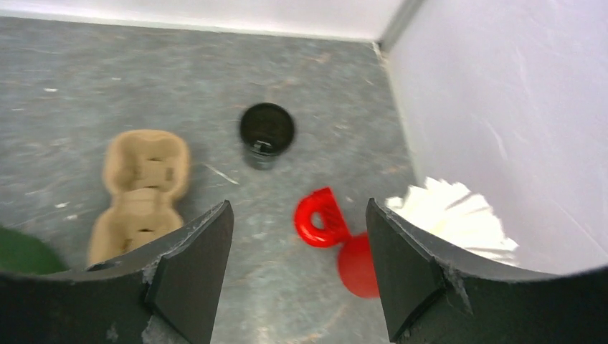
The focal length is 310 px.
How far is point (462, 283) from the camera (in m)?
0.061
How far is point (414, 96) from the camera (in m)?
0.677
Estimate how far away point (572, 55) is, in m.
0.378
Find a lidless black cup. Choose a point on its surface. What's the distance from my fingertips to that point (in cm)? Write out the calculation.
Where the fingertips would meet: pixel (299, 208), depth ≈ 15.0 cm
Lidless black cup: pixel (266, 130), depth ≈ 48.5 cm
Forward = object depth - fingertip depth = 48.5 - 15.0 = 33.5 cm
Right of the fingertips ≈ -5.5 cm
Down from the fingertips ≈ -8.4 cm
Distance = sqrt(forward^2 + right^2 + down^2) = sqrt(33.5^2 + (-5.5)^2 + (-8.4)^2) = 35.0 cm
